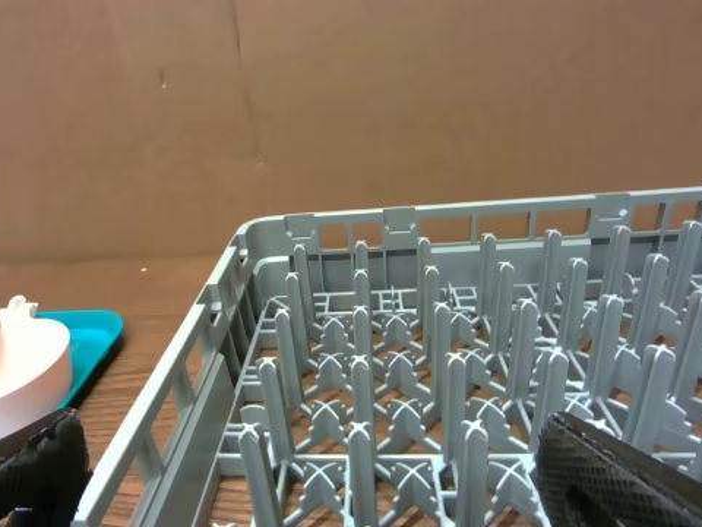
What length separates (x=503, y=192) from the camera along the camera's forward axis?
0.591 metres

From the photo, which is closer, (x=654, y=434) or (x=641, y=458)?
(x=641, y=458)

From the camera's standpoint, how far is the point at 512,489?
0.233 meters

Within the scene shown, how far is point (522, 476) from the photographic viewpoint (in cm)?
23.7

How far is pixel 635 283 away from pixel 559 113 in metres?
0.213

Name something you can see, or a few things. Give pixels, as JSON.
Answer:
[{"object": "grey dish rack", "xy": [432, 382]}]

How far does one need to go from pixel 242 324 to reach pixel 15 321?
0.190 meters

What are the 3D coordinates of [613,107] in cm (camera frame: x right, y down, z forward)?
(28.8, -17.2, 54.5)

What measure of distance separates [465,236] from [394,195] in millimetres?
140

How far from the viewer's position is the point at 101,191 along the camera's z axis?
2.009 feet

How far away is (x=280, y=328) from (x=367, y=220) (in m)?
0.161

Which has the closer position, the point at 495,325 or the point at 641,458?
the point at 641,458

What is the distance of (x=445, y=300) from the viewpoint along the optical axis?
0.452 m

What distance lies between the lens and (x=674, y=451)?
0.897 feet

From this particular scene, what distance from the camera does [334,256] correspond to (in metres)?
0.467

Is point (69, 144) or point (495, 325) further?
point (69, 144)

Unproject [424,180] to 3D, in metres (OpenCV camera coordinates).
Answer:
(0.089, -0.101, 0.588)

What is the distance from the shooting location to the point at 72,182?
1.997 feet
